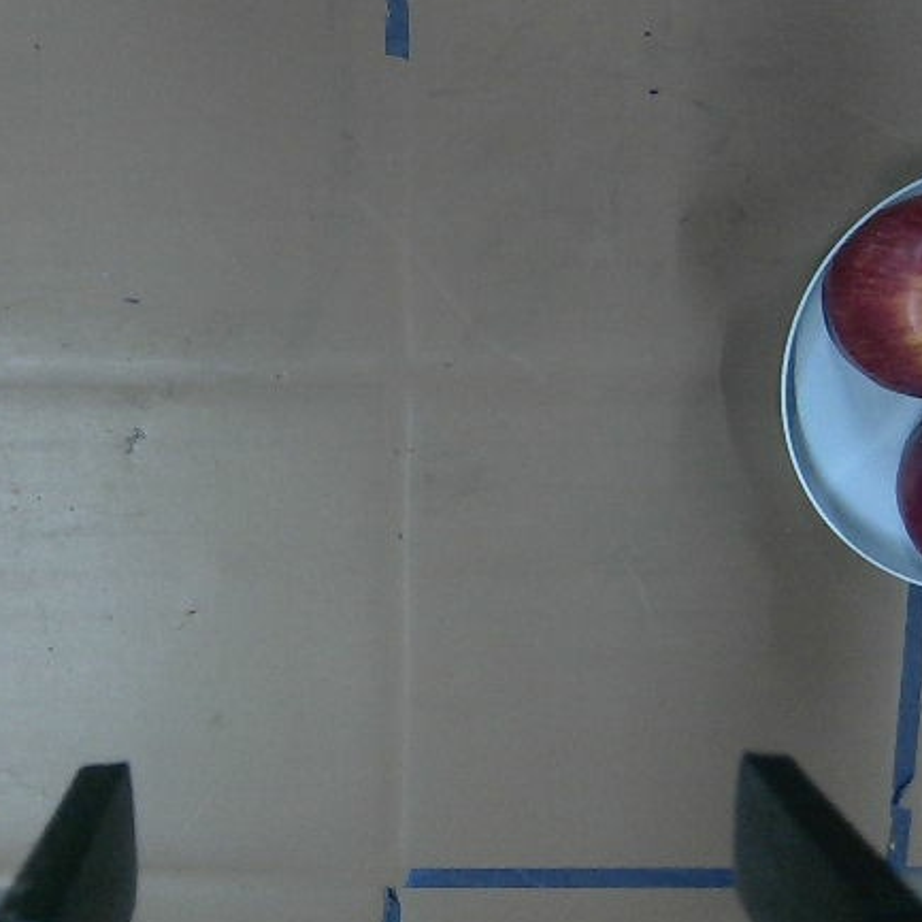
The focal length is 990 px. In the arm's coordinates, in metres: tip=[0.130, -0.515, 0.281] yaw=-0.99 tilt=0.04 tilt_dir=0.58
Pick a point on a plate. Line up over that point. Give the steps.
Plate: at (846, 424)
Going straight down, the gripper lands at: (388, 520)
Offset right in the image ≈ 0.198 m
Offset up in the image ≈ 0.039 m
Image right, in the arm's axes = (cos(yaw), sin(yaw)) = (cos(-0.99), sin(-0.99)) = (0.549, -0.836)
Image up, in the arm's axes = (-sin(yaw), cos(yaw)) = (0.836, 0.549)
Move = offset right · image right + offset up · image up = 0.198 · (0.549, -0.836) + 0.039 · (0.836, 0.549) = (0.141, -0.144) m
New position = tip + move = (0.130, -0.515) + (0.141, -0.144) = (0.271, -0.659) m
Distance to move = √(0.141² + (-0.144)²) = 0.202 m
Already lined up (within 0.02 m)? 0.202 ≥ 0.02, so no
